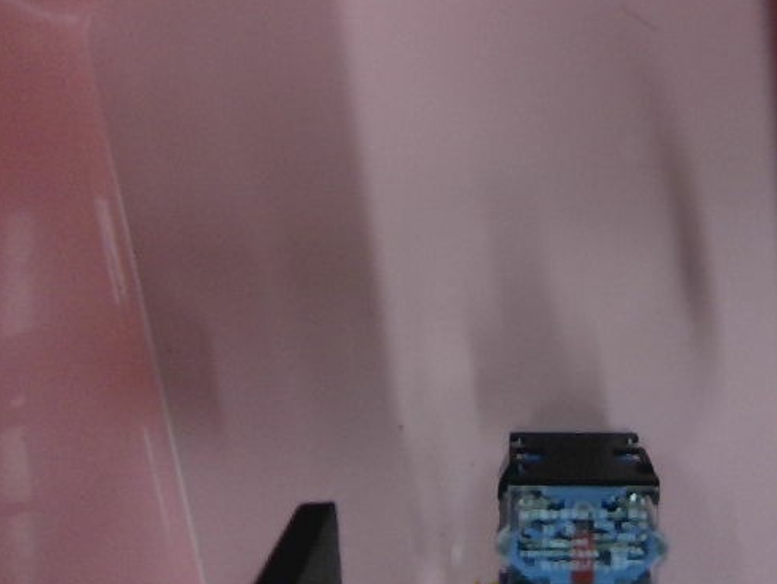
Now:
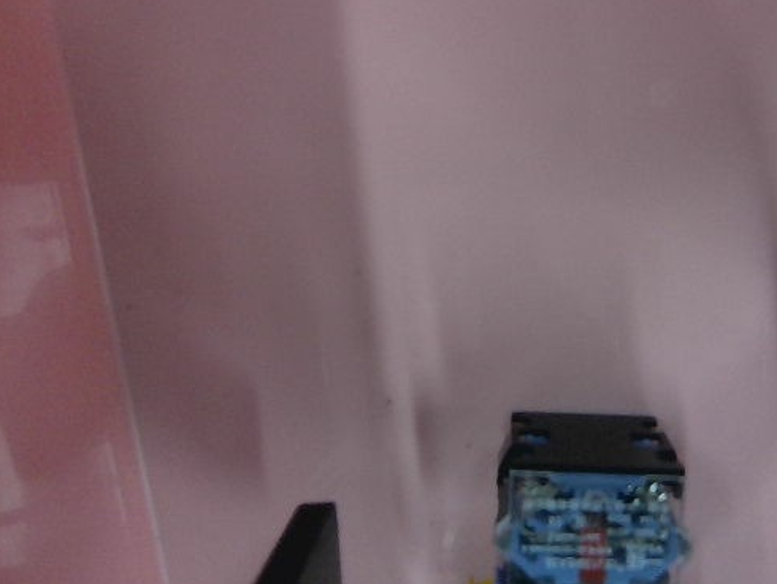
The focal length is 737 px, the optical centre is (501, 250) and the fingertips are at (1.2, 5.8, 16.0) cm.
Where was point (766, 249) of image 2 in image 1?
[727, 280]
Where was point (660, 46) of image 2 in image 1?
[630, 106]
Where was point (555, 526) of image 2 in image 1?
[548, 533]
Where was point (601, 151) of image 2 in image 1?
[580, 199]
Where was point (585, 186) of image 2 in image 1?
[567, 231]
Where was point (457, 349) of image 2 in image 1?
[459, 379]
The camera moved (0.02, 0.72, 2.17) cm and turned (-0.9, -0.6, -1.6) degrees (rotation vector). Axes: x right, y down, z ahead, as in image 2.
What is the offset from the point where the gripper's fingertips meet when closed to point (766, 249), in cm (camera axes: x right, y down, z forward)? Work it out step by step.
In image 1: (727, 280)
Lens distortion: small
Corrected for the turn = (727, 280) rotated by (0.9, 0.6, 1.6) degrees = (735, 275)
Parallax in x = 735 - 766 = -31 px
Pixels from centre = 735 - 501 = 234 px
Depth = (focal length × move right - pixels from centre × move ahead) / parallax = (737 × 0.02 - 234 × 2.17) / (-31) = (14.74 - 507.78) / (-31) = -493.04 / (-31) = 15.9 cm
Right of the camera = (x - centre x) × depth / focal length = (766 - 501) × 15.9 / 737 = 5.7 cm
Down from the camera = (y - centre y) × depth / focal length = (249 - 250) × 15.9 / 737 = 0.0 cm
From the fingertips = (right, down, depth) - fingertips = (5.7, 0.0, 15.9) - (1.2, 5.8, 16.0) = (4.5, -5.8, -0.1) cm
Between the fingers? no
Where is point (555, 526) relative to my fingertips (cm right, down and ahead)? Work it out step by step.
In image 1: (548, 533)
Lens distortion: small
Corrected for the turn = (548, 533) rotated by (0.9, 0.6, 1.6) degrees = (548, 521)
Parallax in x = 548 - 555 = -7 px, too small to triangulate
Estimated depth ≈ 13.7 cm
Right of the camera = (x - centre x) × depth / focal length = (555 - 501) × 13.7 / 737 = 1.0 cm
Down from the camera = (y - centre y) × depth / focal length = (526 - 250) × 13.7 / 737 = 5.1 cm
From the fingertips = (right, down, depth) - fingertips = (1.0, 5.1, 13.7) - (1.2, 5.8, 16.0) = (-0.2, -0.7, -2.3) cm
Between the fingers? yes
